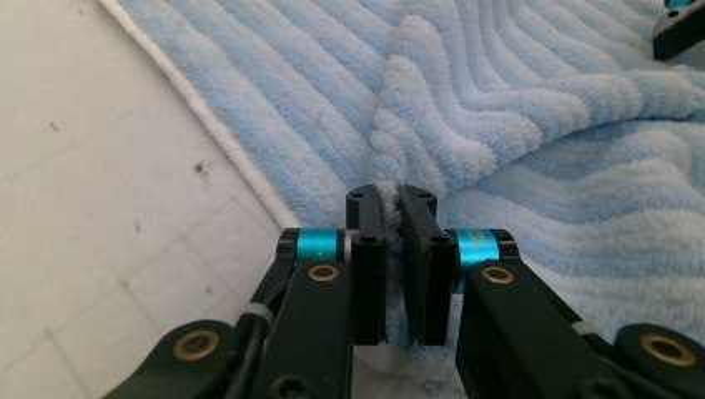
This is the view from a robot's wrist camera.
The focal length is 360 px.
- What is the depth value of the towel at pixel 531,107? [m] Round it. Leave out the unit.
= 0.13
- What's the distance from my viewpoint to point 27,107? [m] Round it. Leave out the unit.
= 0.13
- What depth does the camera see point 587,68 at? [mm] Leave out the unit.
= 168
